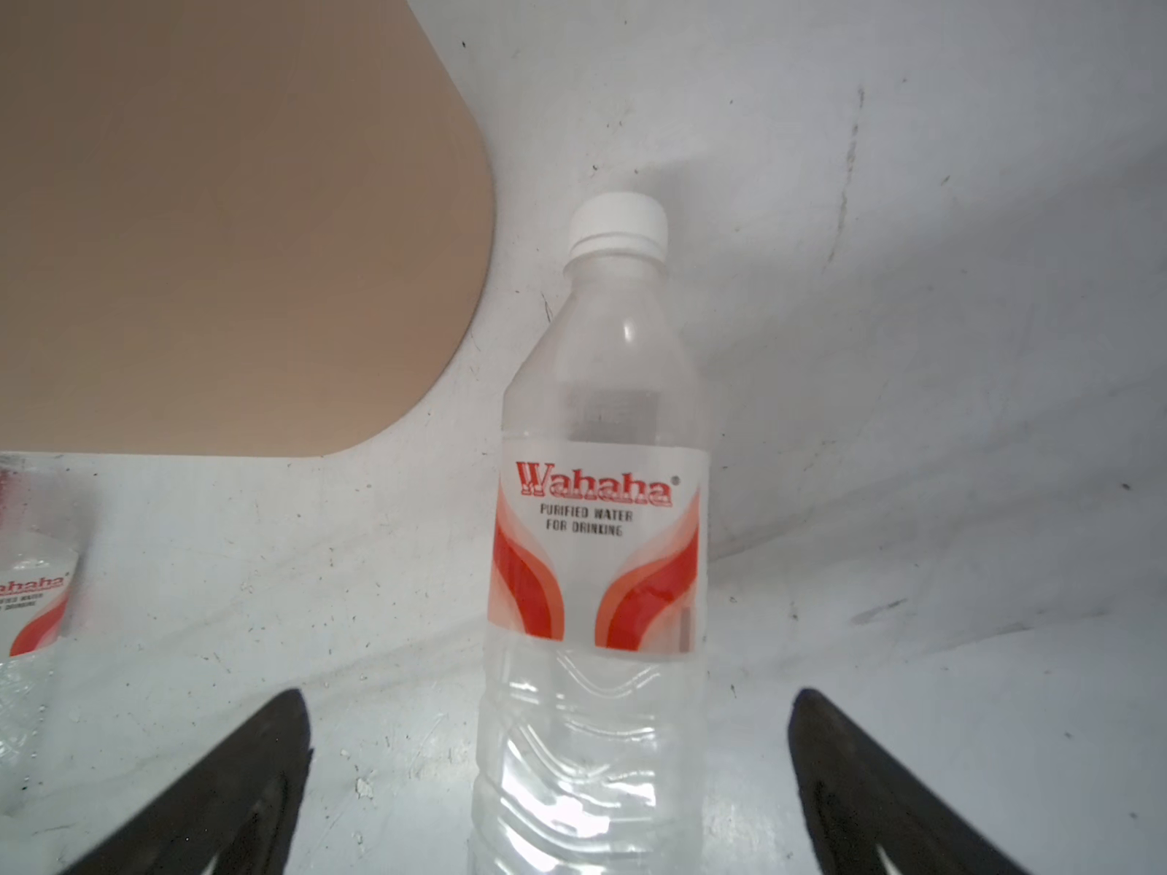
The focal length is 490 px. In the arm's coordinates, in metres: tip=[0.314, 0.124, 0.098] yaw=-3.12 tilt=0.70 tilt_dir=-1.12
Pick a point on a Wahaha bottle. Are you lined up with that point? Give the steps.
Wahaha bottle: at (599, 526)
Spot straight below the gripper: (593, 673)
Gap right in the image: about 0.004 m
Gap up in the image: about 0.034 m
Image right, in the arm's axes = (cos(yaw), sin(yaw)) = (cos(-3.12), sin(-3.12)) = (-1.000, -0.022)
Image up, in the arm's axes = (-sin(yaw), cos(yaw)) = (0.022, -1.000)
Move = gap right * image right + gap up * image up = 0.004 * (-1.000, -0.022) + 0.034 * (0.022, -1.000) = (-0.003, -0.034) m
Target = tip + move = (0.314, 0.124) + (-0.003, -0.034) = (0.311, 0.090) m
Distance to move = sqrt((-0.003)^2 + (-0.034)^2) = 0.034 m
Lined up (within 0.02 m)? 0.034 >= 0.02, so no
